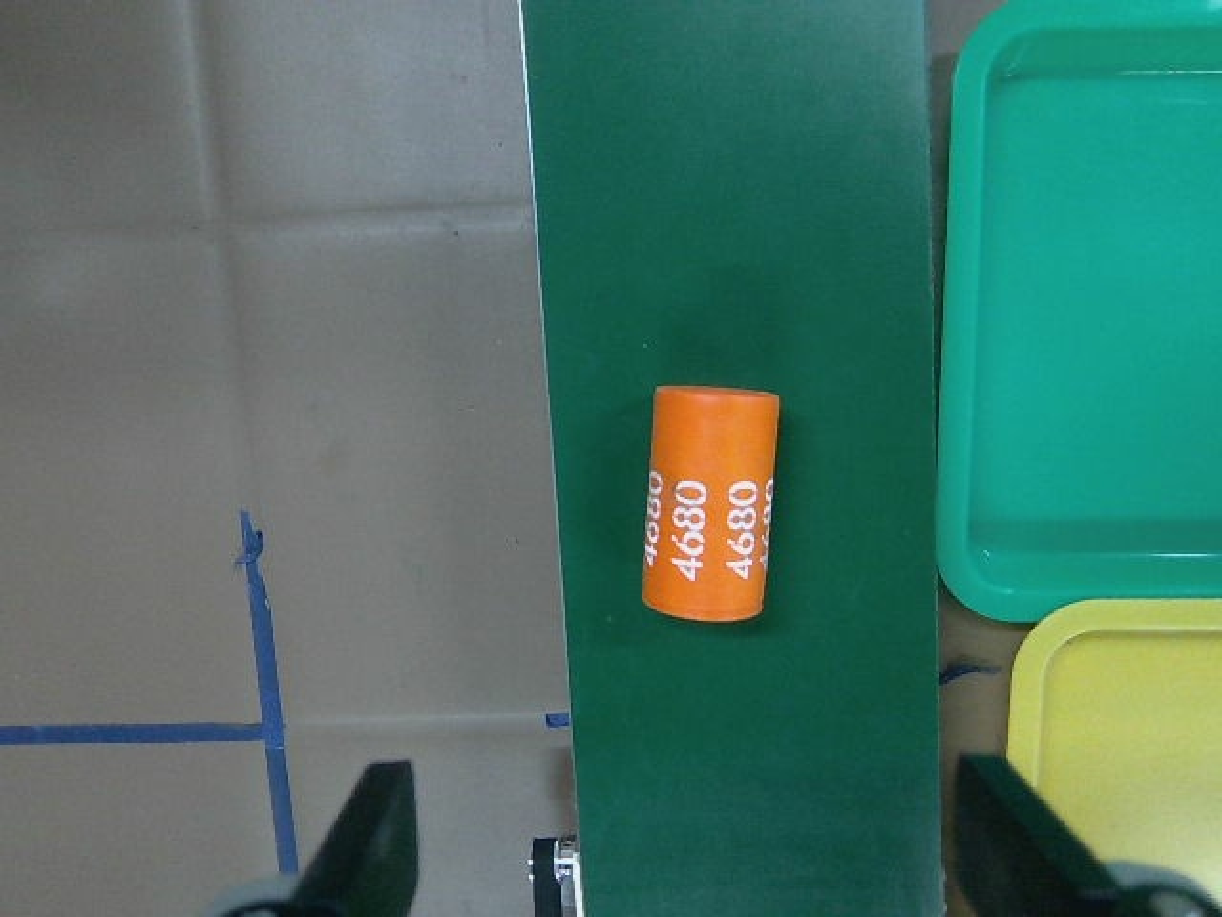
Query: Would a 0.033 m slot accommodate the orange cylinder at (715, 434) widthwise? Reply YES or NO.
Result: NO
